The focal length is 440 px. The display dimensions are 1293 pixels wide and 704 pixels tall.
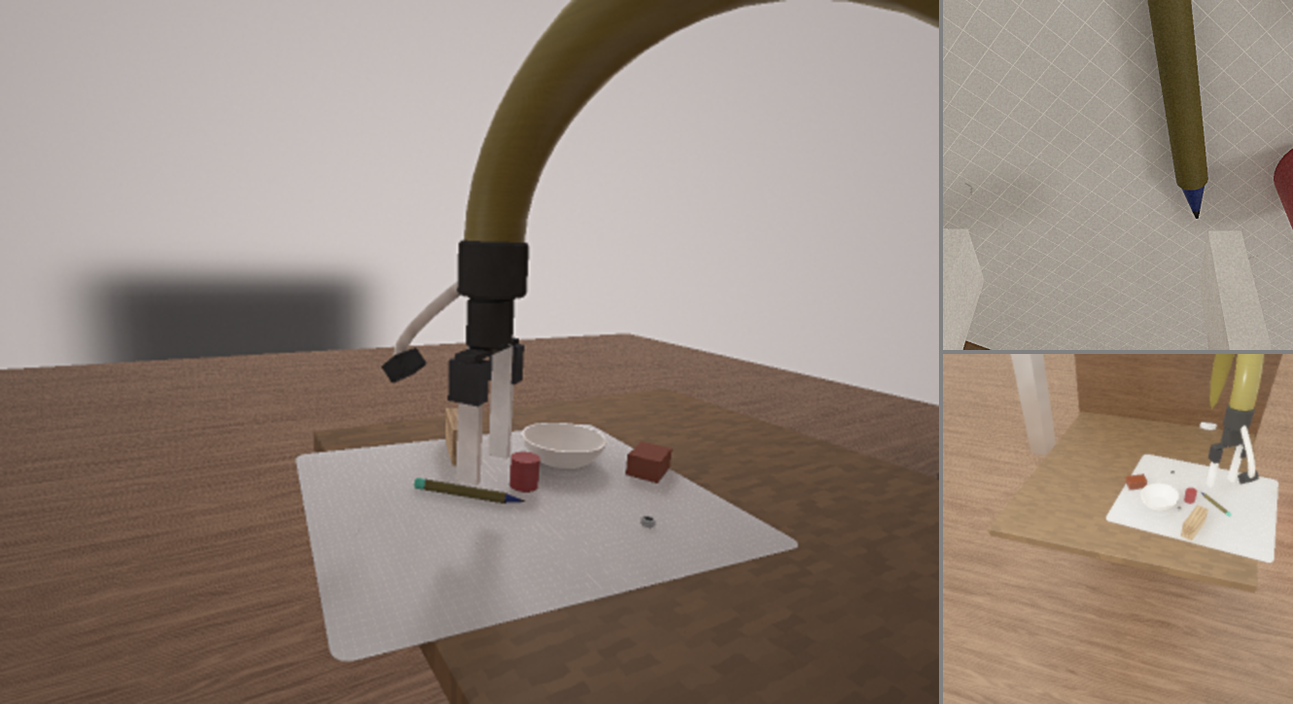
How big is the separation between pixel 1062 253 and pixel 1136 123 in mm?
79

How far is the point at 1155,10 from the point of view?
123mm

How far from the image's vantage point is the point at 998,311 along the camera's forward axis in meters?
0.236

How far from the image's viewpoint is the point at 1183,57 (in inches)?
5.14

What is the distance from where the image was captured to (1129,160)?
17.1cm

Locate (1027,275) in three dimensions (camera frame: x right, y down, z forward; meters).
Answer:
(-0.044, 0.049, 0.216)

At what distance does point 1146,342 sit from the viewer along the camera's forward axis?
256mm

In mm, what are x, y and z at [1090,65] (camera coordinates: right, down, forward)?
(-9, -36, 146)

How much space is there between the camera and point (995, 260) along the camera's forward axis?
209 millimetres

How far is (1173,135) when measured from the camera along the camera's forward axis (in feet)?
0.495

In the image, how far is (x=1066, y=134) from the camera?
6.43 inches

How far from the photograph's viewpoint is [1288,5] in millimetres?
132

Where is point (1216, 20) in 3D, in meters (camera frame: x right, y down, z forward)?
(0.031, -0.048, 0.135)
